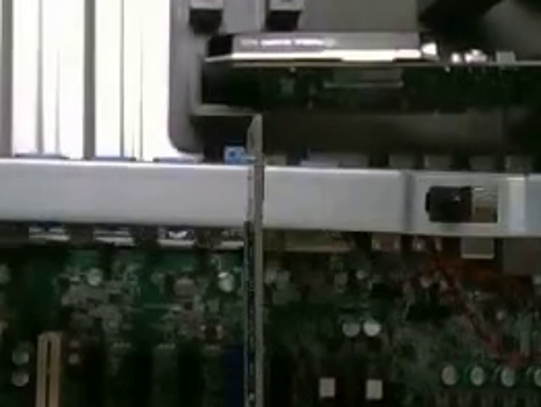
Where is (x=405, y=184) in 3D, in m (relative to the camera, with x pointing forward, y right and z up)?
(0.222, 0.036, 0.005)

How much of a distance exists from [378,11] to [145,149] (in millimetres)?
129

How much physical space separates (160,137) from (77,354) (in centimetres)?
10.8

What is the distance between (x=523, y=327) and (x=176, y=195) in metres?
0.225

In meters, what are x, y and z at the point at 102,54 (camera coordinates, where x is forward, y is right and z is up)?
(0.386, -0.081, 0.071)

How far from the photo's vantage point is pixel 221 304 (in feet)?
1.199

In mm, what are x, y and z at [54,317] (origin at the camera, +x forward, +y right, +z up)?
(355, -97, -51)

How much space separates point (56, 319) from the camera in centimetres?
35.5

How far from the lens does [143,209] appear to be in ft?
0.696

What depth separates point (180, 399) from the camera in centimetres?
36.0

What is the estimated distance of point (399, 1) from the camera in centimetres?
39.6

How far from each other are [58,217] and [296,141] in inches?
7.64

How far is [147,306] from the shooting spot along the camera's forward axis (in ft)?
1.185

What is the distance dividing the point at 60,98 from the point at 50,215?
0.609ft

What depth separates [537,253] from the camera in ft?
1.155

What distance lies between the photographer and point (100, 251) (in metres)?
0.361

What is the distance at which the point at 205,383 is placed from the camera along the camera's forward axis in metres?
0.362

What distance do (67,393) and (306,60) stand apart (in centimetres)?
17.7
